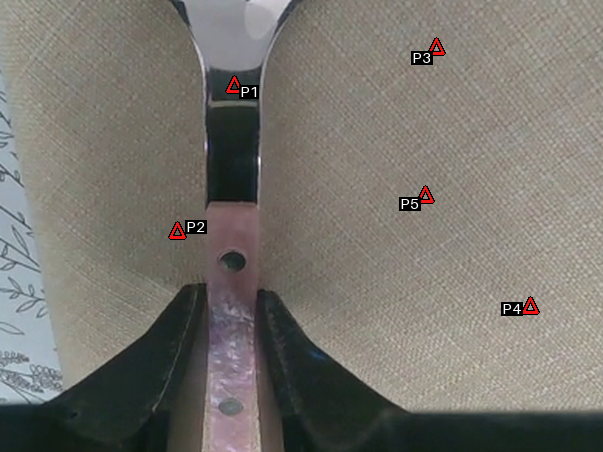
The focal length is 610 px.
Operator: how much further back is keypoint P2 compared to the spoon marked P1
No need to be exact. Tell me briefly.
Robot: By about 30 millimeters.
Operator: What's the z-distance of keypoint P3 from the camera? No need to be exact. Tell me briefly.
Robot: Somewhere near 119 millimeters.
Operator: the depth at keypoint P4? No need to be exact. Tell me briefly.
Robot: About 145 millimeters.
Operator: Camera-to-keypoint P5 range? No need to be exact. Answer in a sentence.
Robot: That's 135 millimeters.
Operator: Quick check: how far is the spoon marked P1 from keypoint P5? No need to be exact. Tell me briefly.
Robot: Roughly 48 millimeters.
